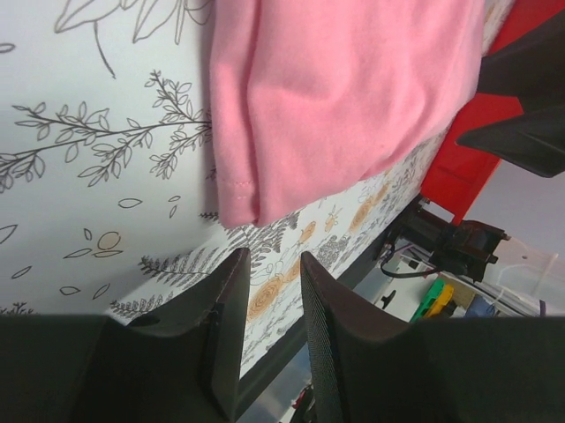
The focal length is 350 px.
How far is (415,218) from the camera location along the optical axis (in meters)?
0.582

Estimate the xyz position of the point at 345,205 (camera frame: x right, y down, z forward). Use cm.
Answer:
(5.8, -0.7, 28.9)

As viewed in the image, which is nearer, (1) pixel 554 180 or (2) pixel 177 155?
(2) pixel 177 155

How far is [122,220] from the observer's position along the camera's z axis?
4.30 inches

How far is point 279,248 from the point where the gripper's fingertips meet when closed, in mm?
76

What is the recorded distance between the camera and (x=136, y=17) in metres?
0.080

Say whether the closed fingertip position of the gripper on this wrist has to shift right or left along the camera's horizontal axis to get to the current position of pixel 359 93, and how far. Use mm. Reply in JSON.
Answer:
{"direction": "right", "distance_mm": 33}

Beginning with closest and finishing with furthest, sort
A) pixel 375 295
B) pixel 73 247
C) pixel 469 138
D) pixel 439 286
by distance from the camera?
pixel 73 247, pixel 469 138, pixel 375 295, pixel 439 286

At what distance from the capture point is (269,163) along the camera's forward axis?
0.403 ft

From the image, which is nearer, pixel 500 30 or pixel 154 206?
pixel 154 206

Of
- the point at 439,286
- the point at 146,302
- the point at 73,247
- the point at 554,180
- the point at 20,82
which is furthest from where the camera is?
the point at 439,286

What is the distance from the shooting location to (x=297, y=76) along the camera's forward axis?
110mm

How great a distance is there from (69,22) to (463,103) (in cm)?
20.2

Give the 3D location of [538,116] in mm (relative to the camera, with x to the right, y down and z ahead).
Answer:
(168, -62, 218)

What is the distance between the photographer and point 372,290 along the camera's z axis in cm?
80.2

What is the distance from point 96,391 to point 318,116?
0.111 metres

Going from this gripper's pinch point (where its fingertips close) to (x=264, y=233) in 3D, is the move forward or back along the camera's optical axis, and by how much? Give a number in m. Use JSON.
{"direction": "forward", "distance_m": 0.047}

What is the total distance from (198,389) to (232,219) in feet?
0.257

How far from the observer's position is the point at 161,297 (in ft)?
0.492

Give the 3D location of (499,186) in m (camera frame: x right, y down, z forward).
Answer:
(0.492, -0.062, 0.754)

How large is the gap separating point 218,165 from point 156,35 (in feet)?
0.150

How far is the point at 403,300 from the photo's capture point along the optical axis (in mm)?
3174

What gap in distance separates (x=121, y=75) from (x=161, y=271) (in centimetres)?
8.0

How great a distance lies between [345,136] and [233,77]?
5.0 cm

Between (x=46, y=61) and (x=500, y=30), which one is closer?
(x=46, y=61)

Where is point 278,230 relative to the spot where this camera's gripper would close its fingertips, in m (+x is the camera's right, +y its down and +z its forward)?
(0.003, -0.008, 0.060)

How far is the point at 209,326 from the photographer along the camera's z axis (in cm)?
7.1
